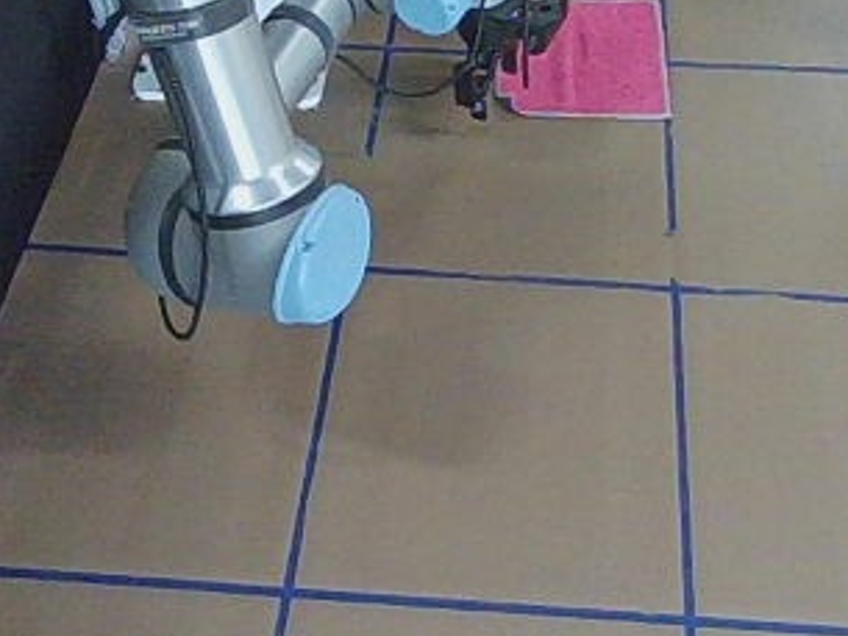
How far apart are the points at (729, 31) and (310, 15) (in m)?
0.705
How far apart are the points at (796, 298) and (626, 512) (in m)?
0.355
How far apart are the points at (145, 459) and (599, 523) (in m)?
0.488
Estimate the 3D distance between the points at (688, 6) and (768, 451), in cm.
73.7
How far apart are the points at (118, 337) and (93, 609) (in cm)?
32.4
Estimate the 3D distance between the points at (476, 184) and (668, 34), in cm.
40.5
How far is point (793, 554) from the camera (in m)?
1.044
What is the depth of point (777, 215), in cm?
130.3
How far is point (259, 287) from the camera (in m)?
0.828
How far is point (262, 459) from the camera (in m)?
1.102
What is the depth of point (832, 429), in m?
1.126
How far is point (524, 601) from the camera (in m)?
1.014
